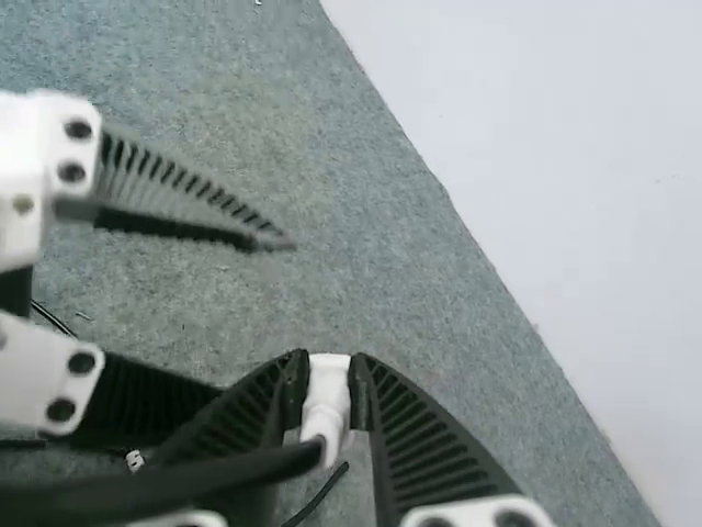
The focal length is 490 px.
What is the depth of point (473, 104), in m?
0.48
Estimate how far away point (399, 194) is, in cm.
48.3
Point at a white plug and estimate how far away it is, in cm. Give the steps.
Position in the image: (326, 410)
Opposite edges: (302, 409), (350, 412)
Size in pixels = sqrt((350 - 302)**2 + (412 - 409)**2) = 48 px
True size ~ 1.1 cm
Depth = focal length * true size / size in pixels = 490 * 1.1 / 48 = 11.2 cm
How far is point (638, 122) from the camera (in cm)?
39.8
